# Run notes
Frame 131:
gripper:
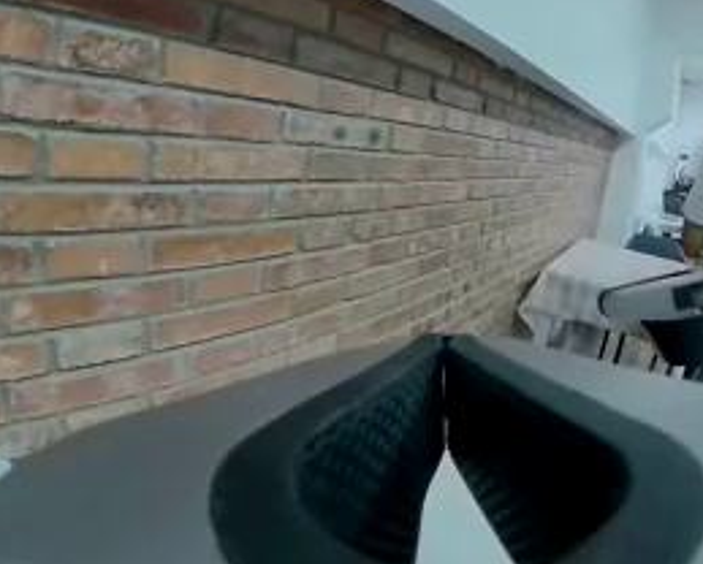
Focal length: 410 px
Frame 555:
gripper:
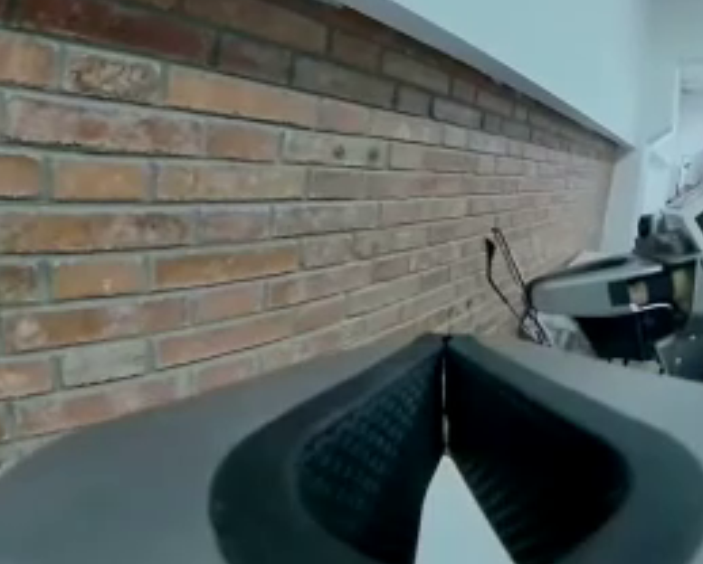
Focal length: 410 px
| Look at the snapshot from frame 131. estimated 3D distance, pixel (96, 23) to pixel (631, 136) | 2.977 meters |
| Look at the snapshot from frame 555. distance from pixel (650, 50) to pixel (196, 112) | 3.096 meters |
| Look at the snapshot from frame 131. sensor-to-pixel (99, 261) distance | 0.477 meters |
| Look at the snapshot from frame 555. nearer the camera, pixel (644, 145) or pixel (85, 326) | pixel (85, 326) |
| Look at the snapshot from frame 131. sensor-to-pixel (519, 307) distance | 1.620 meters |
